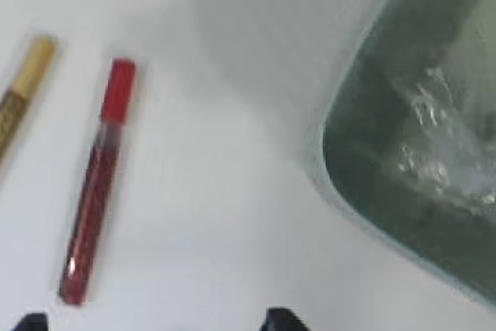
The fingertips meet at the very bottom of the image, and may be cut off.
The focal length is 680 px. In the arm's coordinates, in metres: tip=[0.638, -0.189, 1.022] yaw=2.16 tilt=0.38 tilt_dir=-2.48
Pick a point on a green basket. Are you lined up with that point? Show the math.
Green basket: pixel (351, 165)
Going straight down, the gripper lands at: (154, 216)
Gap right in the image ≈ 0.098 m
Gap up in the image ≈ 0.026 m
Image right, in the arm's axes = (cos(yaw), sin(yaw)) = (cos(2.16), sin(2.16)) = (-0.556, 0.831)
Image up, in the arm's axes = (-sin(yaw), cos(yaw)) = (-0.831, -0.556)
Move = gap right · image right + gap up · image up = 0.098 · (-0.556, 0.831) + 0.026 · (-0.831, -0.556) = (-0.076, 0.067) m
New position = tip + move = (0.638, -0.189) + (-0.076, 0.067) = (0.562, -0.122) m
Distance to move = √((-0.076)² + 0.067²) = 0.101 m
Lined up (within 0.02 m)? 0.101 ≥ 0.02, so no
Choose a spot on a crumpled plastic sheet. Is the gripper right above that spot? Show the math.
Crumpled plastic sheet: pixel (466, 146)
Going straight down, the gripper lands at: (154, 216)
Gap right in the image ≈ 0.137 m
Gap up in the image ≈ 0.035 m
Image right, in the arm's axes = (cos(yaw), sin(yaw)) = (cos(2.16), sin(2.16)) = (-0.556, 0.831)
Image up, in the arm's axes = (-sin(yaw), cos(yaw)) = (-0.831, -0.556)
Move = gap right · image right + gap up · image up = 0.137 · (-0.556, 0.831) + 0.035 · (-0.831, -0.556) = (-0.105, 0.094) m
New position = tip + move = (0.638, -0.189) + (-0.105, 0.094) = (0.533, -0.095) m
Distance to move = √((-0.105)² + 0.094²) = 0.141 m
Lined up (within 0.02 m)? 0.141 ≥ 0.02, so no
